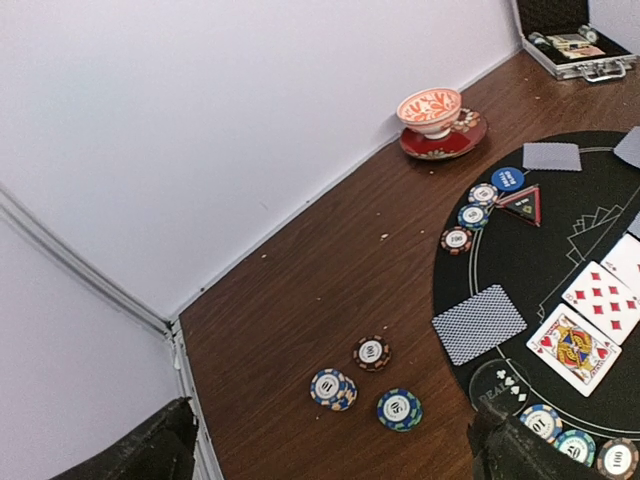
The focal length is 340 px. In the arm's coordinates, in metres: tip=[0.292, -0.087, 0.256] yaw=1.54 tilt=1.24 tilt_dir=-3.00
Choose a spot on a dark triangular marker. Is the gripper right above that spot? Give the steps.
Dark triangular marker: pixel (521, 204)
Where the gripper would land: (447, 474)
Offset right in the picture ≈ 0.162 m
Offset up in the picture ≈ 0.285 m
Picture right, in the arm's axes = (cos(yaw), sin(yaw)) = (cos(1.54), sin(1.54)) = (0.031, 1.000)
Picture up, in the arm's axes = (-sin(yaw), cos(yaw)) = (-1.000, 0.031)
Move = offset right × picture right + offset up × picture up = 0.162 × (0.031, 1.000) + 0.285 × (-1.000, 0.031) = (-0.280, 0.171) m
Target = tip + move = (0.292, -0.087) + (-0.280, 0.171) = (0.012, 0.084) m
Length of the move = √((-0.280)² + 0.171²) = 0.328 m
Lined up (within 0.02 m)? 0.328 ≥ 0.02, so no
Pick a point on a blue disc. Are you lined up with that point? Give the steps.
Blue disc: pixel (507, 179)
Where the gripper would land: (447, 474)
Offset right in the picture ≈ 0.165 m
Offset up in the picture ≈ 0.339 m
Picture right, in the arm's axes = (cos(yaw), sin(yaw)) = (cos(1.54), sin(1.54)) = (0.031, 1.000)
Picture up, in the arm's axes = (-sin(yaw), cos(yaw)) = (-1.000, 0.031)
Move = offset right × picture right + offset up × picture up = 0.165 × (0.031, 1.000) + 0.339 × (-1.000, 0.031) = (-0.334, 0.176) m
Target = tip + move = (0.292, -0.087) + (-0.334, 0.176) = (-0.042, 0.089) m
Length of the move = √((-0.334)² + 0.176²) = 0.378 m
Lined up (within 0.02 m)? 0.378 ≥ 0.02, so no
